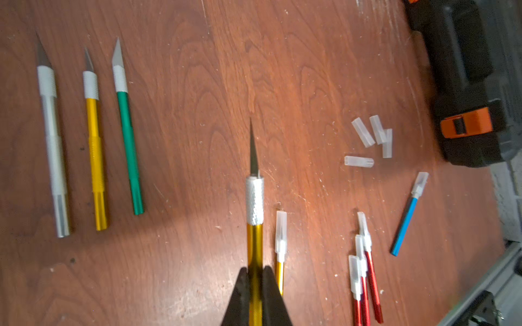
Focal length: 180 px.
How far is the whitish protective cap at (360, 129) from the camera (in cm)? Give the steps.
Physical size ≈ 4.1 cm
Endpoints: (354, 119), (371, 145)
Size in the image = √((371 - 354)² + (145 - 119)²) = 31 px
Distance from the camera = focal length · physical size / size in the image = 180 · 4.1 / 31 = 23.8 cm
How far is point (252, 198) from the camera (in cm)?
8.5
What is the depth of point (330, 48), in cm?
25.3
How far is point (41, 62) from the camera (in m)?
0.138
